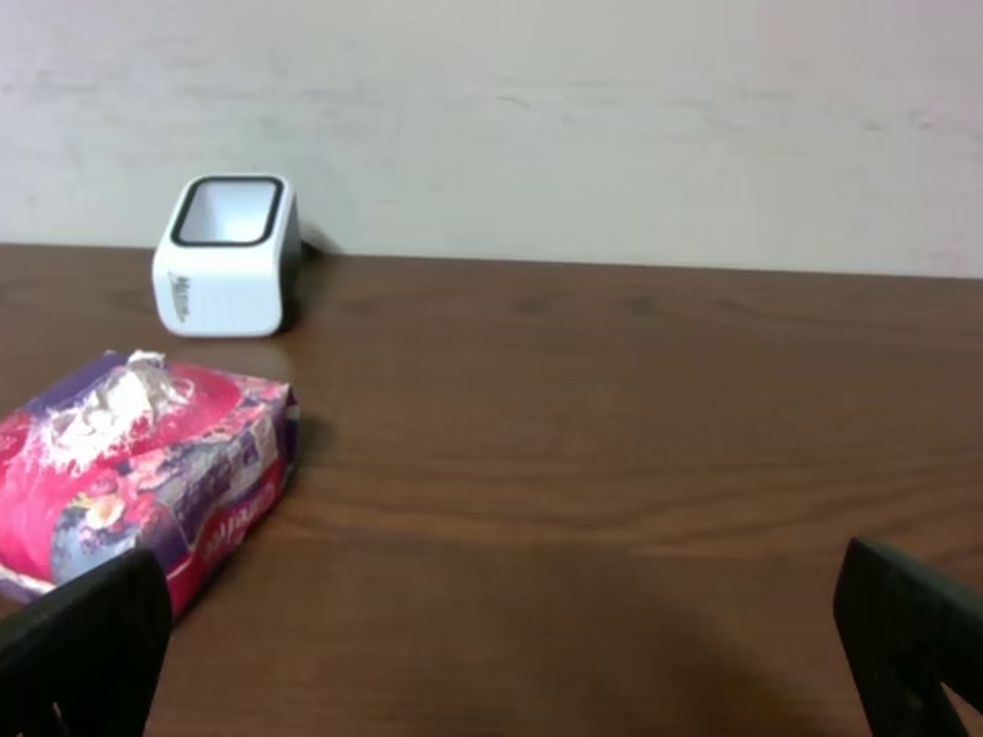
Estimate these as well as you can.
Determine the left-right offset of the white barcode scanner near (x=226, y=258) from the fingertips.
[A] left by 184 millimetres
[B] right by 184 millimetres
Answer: A
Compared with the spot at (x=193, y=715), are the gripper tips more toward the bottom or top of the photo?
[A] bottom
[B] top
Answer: B
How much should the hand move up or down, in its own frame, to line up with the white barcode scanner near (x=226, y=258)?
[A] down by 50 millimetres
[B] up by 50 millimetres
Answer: A
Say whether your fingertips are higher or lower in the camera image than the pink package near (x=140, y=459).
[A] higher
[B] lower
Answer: B
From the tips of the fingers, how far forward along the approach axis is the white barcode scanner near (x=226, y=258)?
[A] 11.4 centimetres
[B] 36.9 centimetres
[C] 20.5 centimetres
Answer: B
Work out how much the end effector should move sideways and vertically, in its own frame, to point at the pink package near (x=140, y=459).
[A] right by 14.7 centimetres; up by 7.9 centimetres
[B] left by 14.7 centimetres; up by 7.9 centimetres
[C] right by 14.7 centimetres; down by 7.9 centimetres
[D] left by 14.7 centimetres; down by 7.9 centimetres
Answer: D
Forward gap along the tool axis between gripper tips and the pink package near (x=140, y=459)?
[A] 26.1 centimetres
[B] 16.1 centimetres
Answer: B
